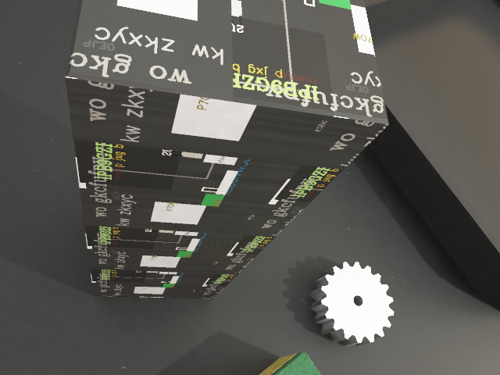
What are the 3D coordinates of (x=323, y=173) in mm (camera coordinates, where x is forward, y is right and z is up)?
(125, 21, 4)

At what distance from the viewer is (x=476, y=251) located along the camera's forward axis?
0.319 m

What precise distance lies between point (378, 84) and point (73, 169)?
231 millimetres

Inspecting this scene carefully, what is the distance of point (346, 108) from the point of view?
10.1cm

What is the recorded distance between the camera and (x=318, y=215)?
12.74 inches

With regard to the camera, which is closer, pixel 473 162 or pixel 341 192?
pixel 341 192

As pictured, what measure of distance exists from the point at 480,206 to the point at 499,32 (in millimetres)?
236

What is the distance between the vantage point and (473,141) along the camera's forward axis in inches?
15.75

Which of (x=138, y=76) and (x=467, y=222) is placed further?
(x=467, y=222)

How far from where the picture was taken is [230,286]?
0.283m

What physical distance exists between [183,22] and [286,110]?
0.030 meters

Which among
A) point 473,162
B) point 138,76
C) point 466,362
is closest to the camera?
point 138,76

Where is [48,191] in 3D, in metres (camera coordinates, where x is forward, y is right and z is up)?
(0.276, -0.126, -0.003)

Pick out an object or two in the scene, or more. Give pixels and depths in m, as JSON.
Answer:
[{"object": "box", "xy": [210, 130], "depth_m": 0.103}]

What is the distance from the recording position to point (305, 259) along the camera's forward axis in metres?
0.305

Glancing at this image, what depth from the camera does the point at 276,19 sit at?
10.7cm

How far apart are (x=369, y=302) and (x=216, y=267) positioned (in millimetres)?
125

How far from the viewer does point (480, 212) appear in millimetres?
365
